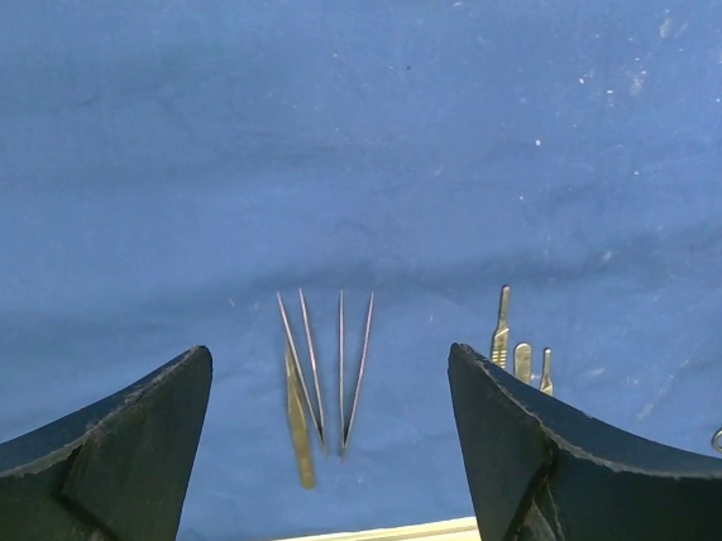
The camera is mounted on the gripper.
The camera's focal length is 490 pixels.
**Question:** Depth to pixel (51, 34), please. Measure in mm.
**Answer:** ~213 millimetres

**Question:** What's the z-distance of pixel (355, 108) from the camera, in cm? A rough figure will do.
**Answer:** ~24 centimetres

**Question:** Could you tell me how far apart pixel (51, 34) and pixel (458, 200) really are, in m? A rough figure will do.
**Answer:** ~0.20 metres

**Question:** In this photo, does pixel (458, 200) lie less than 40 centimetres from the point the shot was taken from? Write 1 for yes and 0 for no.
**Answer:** 1

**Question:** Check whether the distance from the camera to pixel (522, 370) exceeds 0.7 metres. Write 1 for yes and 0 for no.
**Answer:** 0

